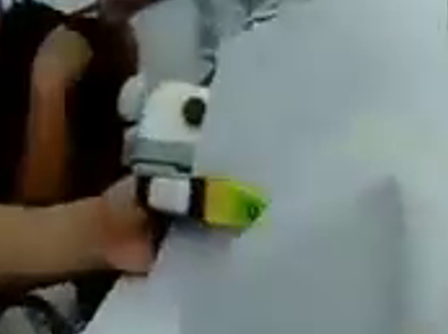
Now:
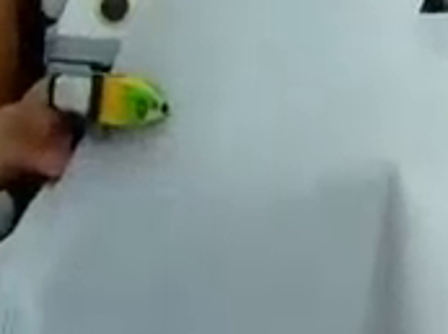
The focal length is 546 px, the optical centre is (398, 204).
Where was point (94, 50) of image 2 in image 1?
[175, 152]
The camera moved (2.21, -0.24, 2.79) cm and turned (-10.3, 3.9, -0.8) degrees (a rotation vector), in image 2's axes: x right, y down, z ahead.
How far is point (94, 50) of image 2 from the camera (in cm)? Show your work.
Same point in image 1: (175, 152)
Lens distortion: too large to triangulate
Estimated depth ≈ 32.0 cm
